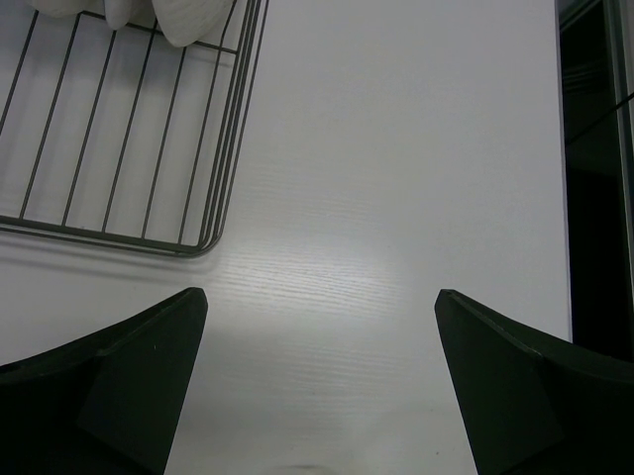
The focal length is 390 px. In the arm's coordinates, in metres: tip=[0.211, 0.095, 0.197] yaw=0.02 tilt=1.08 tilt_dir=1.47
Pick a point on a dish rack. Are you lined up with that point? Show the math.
Dish rack: at (122, 123)
Spot straight below the gripper: (270, 314)
Gap right in the image ≈ -0.137 m
Gap up in the image ≈ 0.169 m
Image right, in the arm's axes = (cos(yaw), sin(yaw)) = (cos(0.02), sin(0.02)) = (1.000, 0.020)
Image up, in the arm's axes = (-sin(yaw), cos(yaw)) = (-0.020, 1.000)
Move = gap right · image right + gap up · image up = -0.137 · (1.000, 0.020) + 0.169 · (-0.020, 1.000) = (-0.140, 0.166) m
Target = tip + move = (0.211, 0.095) + (-0.140, 0.166) = (0.071, 0.261) m
Distance to move = √((-0.140)² + 0.166²) = 0.217 m
Lined up (within 0.02 m)? 0.217 ≥ 0.02, so no
